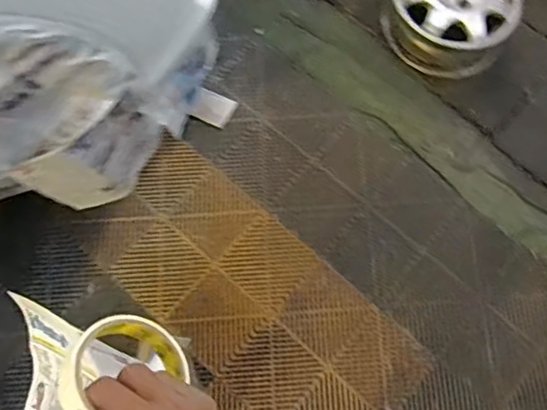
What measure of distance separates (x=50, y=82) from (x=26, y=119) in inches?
3.15

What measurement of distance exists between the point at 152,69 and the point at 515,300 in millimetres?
1061

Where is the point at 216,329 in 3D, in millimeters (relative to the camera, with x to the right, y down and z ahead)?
(-145, 319, 1485)

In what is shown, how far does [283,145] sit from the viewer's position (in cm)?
163.6

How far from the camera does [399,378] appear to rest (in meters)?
1.42

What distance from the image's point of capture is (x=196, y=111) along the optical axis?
1585 mm

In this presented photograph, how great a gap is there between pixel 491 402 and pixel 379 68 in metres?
1.02

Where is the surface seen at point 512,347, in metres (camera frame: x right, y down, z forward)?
(0.614, 0.365, 1.403)

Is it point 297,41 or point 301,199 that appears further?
point 297,41

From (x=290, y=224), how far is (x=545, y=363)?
0.75m

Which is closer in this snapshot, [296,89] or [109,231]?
[109,231]

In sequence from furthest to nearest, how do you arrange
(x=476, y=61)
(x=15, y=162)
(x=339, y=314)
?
(x=476, y=61) → (x=339, y=314) → (x=15, y=162)

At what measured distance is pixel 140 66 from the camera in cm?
112.0

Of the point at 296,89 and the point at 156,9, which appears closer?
the point at 156,9

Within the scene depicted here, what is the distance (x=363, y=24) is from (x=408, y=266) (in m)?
0.81

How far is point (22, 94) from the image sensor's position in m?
0.93

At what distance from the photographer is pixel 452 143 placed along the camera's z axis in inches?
64.03

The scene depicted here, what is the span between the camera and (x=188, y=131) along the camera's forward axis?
159.6cm

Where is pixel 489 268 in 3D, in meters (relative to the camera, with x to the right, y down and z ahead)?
(0.574, 0.169, 1.450)

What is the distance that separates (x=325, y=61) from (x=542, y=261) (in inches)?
34.74

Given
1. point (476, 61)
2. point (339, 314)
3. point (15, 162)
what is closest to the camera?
point (15, 162)

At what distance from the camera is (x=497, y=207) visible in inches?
61.06

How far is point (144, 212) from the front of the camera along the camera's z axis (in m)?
1.54
